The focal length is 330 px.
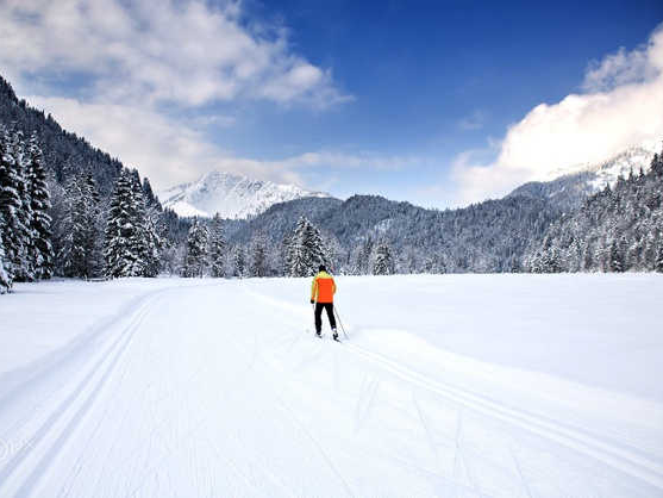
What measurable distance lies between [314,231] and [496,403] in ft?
160

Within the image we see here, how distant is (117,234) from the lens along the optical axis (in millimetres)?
36621

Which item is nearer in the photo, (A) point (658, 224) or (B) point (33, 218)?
(B) point (33, 218)

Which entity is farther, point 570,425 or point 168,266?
point 168,266

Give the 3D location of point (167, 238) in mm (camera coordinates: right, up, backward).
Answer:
(-36951, 2219, -71852)

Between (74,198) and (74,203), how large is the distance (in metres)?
0.75

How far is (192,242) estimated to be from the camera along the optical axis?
183ft

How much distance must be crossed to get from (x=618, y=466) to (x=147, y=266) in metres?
47.1

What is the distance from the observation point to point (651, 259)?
7324cm

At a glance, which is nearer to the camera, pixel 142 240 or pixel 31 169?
pixel 31 169

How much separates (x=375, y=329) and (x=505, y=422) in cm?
512

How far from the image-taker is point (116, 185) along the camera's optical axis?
120ft

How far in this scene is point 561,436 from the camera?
3.75 m

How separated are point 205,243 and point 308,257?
20404 mm

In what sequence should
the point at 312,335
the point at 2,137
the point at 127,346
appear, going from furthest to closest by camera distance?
1. the point at 2,137
2. the point at 312,335
3. the point at 127,346

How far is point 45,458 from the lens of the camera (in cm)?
294

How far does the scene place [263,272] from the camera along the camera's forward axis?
6364 centimetres

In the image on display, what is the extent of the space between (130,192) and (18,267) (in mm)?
13416

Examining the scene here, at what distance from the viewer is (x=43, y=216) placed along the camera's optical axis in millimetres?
31231

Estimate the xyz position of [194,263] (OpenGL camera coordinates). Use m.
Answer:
(-24.16, -2.63, -56.57)

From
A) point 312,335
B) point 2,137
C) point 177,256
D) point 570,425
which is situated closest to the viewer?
point 570,425

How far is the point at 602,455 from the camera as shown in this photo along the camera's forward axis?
340 cm

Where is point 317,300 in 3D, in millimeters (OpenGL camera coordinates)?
(-416, -1366, -8709)
